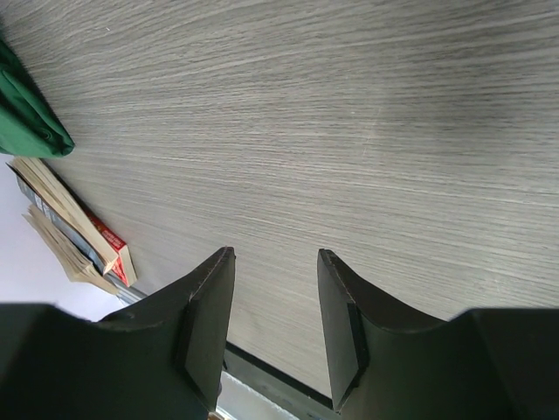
Input: Compute the depth of point (x=401, y=253) in camera coordinates.
a) 206 mm b) 333 mm c) 127 mm
Output: a
Input: Answer this for the image: the green t-shirt at (x=26, y=122) closer to the camera than point (x=125, y=305)?
a) Yes b) No
Output: a
Input: Of the two, point (x=203, y=295) and point (x=230, y=354), which one is farther back?
a) point (x=203, y=295) b) point (x=230, y=354)
Output: b
Input: How far is point (x=465, y=66) from where the picture was taken?
a) 68 mm b) 128 mm
Output: b
Input: Roughly how far is the green t-shirt at (x=26, y=122) from point (x=465, y=66) in the actual scene?
a) 429 mm b) 113 mm c) 176 mm d) 275 mm
Output: a
Input: In the actual world, point (x=125, y=305) is how far from point (x=401, y=253)?
a) 1488 mm b) 859 mm
Output: b
Input: Let me know whether point (x=141, y=18) is farther from the camera than 400 mm.
a) Yes b) No
Output: b
